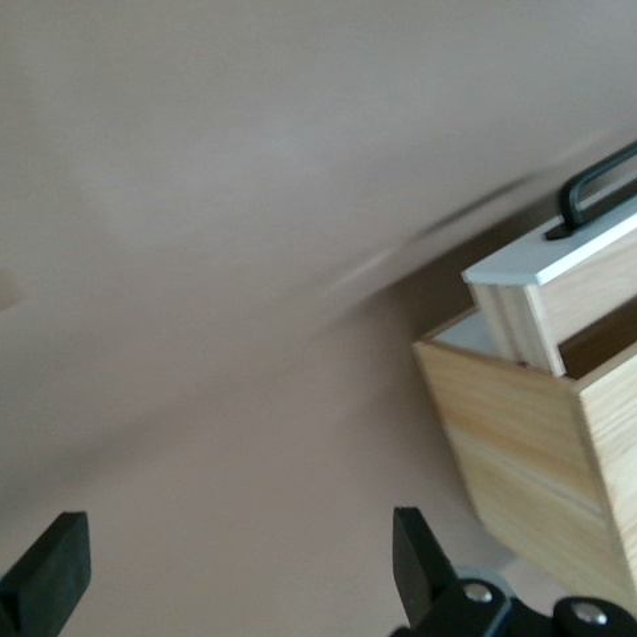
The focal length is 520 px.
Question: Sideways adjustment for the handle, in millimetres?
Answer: 226 millimetres to the right

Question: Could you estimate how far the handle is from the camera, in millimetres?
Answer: 371 millimetres

